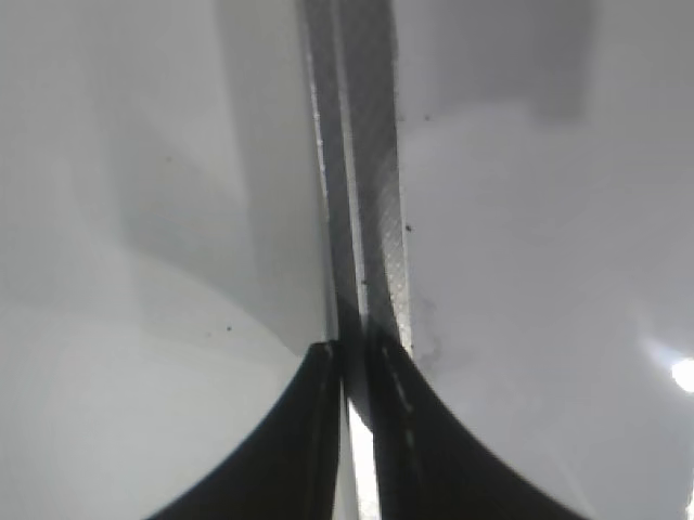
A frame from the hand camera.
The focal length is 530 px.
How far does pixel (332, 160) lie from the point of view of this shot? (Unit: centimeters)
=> 12.4 cm
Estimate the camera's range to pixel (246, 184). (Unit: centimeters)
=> 12.9 cm
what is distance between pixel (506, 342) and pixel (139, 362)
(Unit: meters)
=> 0.099 m
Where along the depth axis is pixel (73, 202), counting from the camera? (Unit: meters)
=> 0.126 m
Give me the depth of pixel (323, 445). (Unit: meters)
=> 0.082 m
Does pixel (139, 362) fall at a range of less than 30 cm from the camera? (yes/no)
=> yes
